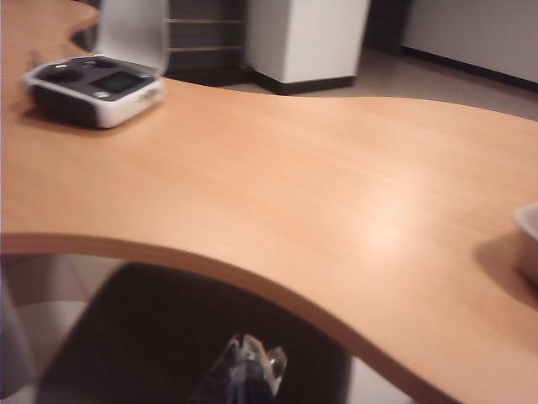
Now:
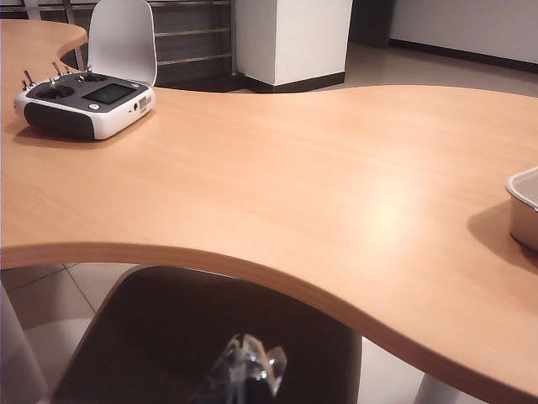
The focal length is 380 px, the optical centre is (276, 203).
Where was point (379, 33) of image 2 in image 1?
[392, 39]
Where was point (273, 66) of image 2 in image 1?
[283, 62]
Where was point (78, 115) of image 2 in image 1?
[84, 102]
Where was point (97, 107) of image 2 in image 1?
[103, 95]
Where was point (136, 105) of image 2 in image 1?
[143, 96]
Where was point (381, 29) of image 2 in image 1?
[394, 35]
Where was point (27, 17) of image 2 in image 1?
out of view
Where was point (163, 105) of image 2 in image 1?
[170, 98]
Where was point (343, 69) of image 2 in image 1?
[352, 73]
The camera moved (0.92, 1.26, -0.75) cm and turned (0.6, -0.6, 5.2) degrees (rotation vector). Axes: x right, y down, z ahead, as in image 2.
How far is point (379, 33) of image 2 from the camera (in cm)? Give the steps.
In image 1: (392, 39)
Lens distortion: small
Corrected for the turn = (392, 39) rotated by (-0.6, 0.6, -5.2) degrees = (381, 33)
Parallax in x = 381 − 379 = 2 px, too small to triangulate
Depth by eye ≈ 530.7 cm
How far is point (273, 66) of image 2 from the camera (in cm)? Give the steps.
In image 1: (283, 62)
Lens distortion: small
Corrected for the turn = (283, 62) rotated by (-0.6, 0.6, -5.2) degrees = (274, 66)
Parallax in x = 274 − 273 = 1 px, too small to triangulate
Depth by eye ≈ 315.7 cm
